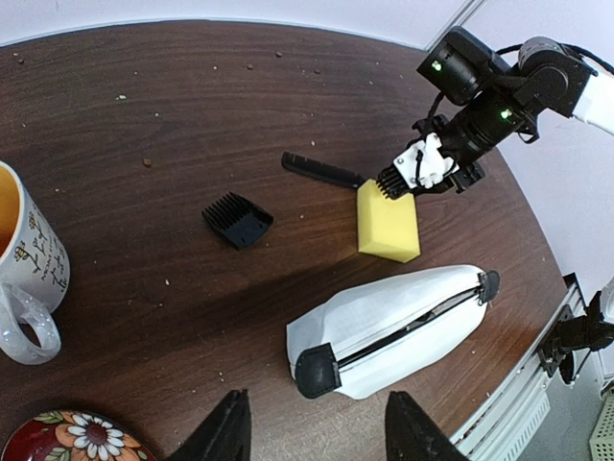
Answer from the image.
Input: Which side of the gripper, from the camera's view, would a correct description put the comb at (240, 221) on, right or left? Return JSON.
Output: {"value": "left"}
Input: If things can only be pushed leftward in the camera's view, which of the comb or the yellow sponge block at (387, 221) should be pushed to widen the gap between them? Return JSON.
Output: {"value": "the comb"}
